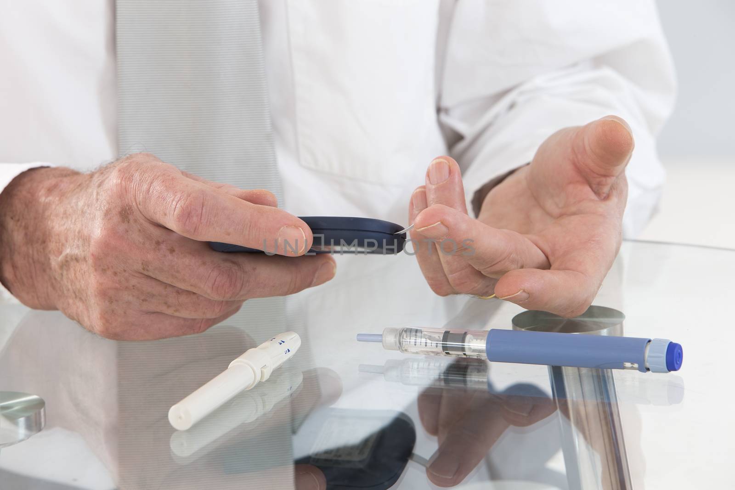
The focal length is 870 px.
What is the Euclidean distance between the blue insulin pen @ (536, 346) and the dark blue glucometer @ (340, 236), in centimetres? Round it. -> 11
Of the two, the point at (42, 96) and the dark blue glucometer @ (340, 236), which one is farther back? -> point at (42, 96)
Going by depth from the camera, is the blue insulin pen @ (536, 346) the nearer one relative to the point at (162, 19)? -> yep
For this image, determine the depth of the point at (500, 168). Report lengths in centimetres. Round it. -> 62
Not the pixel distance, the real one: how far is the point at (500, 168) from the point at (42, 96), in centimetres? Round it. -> 32
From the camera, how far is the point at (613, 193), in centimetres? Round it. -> 50
